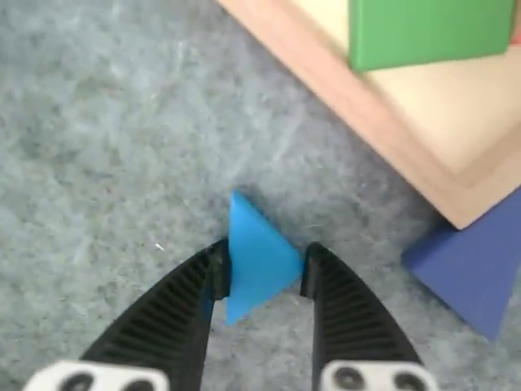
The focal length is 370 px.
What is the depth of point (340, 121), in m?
0.105
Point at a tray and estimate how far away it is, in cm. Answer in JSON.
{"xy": [383, 122], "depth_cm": 9.9}
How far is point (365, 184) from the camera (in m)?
0.113
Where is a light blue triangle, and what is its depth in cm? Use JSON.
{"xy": [256, 261], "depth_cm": 11.6}
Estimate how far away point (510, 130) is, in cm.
10.4
